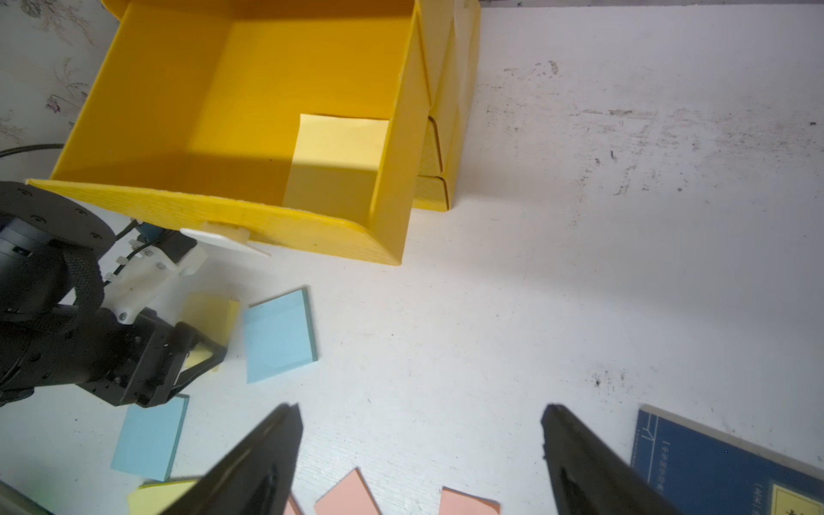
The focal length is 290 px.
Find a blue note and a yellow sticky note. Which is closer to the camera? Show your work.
Blue note: at (279, 337), depth ≈ 31.9 cm
Yellow sticky note: at (339, 147), depth ≈ 18.2 cm
Compare the depths: 18.2 < 31.9
Answer: yellow sticky note
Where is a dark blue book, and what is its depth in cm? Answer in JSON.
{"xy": [716, 474], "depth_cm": 22.6}
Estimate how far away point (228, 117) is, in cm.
21.2
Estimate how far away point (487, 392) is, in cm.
27.6
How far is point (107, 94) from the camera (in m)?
0.17
